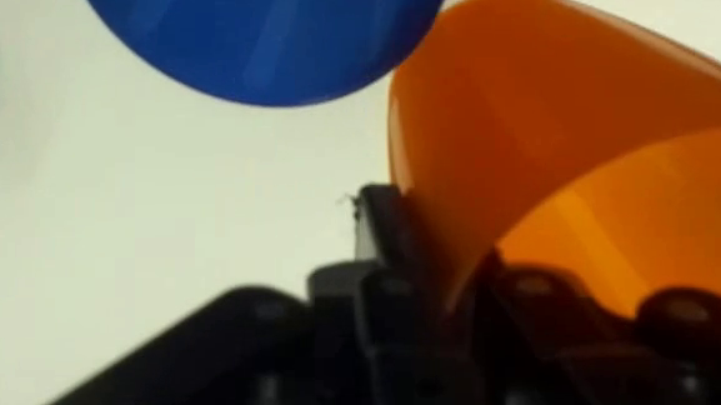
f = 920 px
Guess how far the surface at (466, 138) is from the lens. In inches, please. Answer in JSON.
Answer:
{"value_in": 6.0}
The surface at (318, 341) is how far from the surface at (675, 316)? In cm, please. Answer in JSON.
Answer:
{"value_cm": 4.6}
